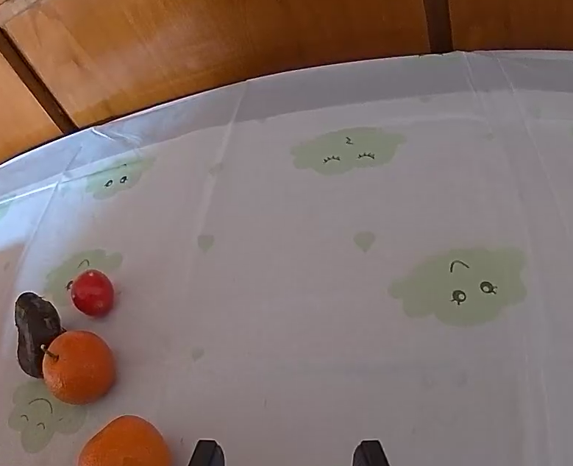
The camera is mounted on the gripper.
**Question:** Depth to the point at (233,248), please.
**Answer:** It's 26 centimeters away.

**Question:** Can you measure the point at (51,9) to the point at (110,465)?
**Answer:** Around 39 centimeters.

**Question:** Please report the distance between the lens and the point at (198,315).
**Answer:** Its depth is about 23 centimeters.

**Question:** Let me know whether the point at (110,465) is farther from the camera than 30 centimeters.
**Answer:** No

